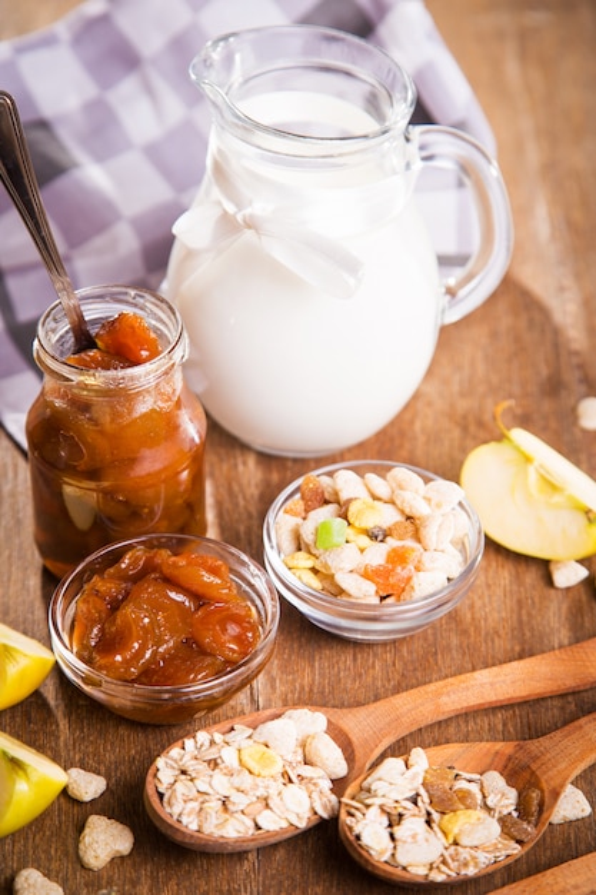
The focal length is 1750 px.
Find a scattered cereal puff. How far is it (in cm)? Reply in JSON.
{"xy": [103, 841], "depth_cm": 59.3}
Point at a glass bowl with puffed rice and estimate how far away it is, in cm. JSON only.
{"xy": [372, 546], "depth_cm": 65.7}
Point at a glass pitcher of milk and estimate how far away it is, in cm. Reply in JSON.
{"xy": [319, 240], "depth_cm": 66.2}
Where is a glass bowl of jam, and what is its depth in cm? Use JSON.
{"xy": [163, 626], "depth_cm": 61.7}
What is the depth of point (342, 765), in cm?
61.2
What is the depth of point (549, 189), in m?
0.904
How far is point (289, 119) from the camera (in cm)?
69.4
